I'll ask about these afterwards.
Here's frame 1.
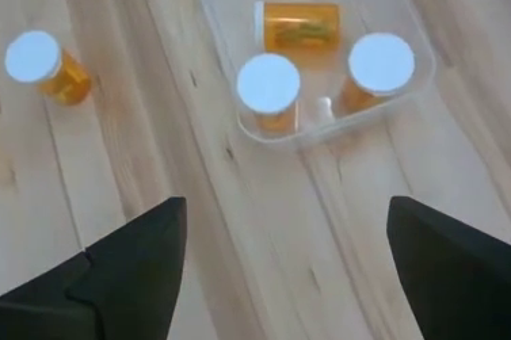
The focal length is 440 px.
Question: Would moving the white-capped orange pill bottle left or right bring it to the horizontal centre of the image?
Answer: Left

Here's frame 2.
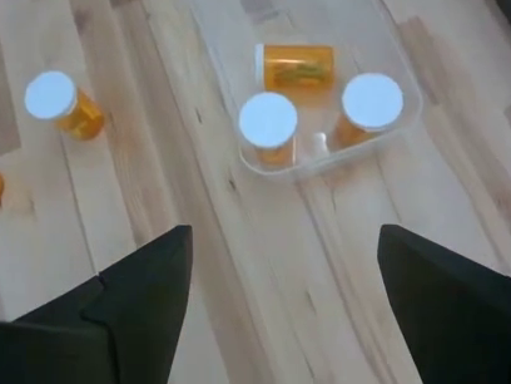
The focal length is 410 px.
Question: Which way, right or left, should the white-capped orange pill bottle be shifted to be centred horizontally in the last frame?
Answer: Left

